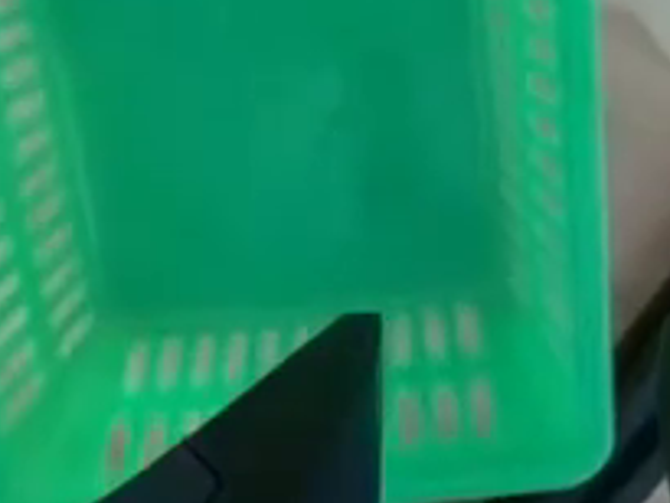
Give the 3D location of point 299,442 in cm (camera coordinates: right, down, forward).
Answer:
(-0.2, 1.3, 7.5)

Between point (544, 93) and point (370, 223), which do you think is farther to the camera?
point (370, 223)

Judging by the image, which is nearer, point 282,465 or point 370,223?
point 282,465

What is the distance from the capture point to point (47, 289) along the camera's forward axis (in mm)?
215

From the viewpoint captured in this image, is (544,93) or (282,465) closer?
(282,465)

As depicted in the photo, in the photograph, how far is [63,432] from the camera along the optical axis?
0.705ft

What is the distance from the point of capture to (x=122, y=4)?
21.5 centimetres

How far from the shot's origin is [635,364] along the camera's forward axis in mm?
241

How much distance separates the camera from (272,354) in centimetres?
23.4

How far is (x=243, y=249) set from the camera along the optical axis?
0.236 meters

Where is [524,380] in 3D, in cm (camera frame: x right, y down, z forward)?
(3.8, 2.6, 21.2)

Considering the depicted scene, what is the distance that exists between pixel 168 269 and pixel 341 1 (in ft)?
0.233

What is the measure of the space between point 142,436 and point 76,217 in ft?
0.158

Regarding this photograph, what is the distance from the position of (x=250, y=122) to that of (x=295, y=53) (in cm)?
1.8

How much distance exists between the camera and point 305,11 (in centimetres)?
21.5

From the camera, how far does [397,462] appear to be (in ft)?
0.636

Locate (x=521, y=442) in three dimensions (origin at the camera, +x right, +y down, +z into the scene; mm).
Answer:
(35, 35, 195)

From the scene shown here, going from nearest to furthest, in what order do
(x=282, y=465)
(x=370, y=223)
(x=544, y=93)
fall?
(x=282, y=465) < (x=544, y=93) < (x=370, y=223)

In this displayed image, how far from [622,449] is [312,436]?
0.185 metres

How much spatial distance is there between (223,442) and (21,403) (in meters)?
0.137

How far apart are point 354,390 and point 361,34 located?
0.468ft

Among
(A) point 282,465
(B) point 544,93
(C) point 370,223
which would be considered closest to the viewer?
(A) point 282,465

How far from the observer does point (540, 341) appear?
0.690 ft
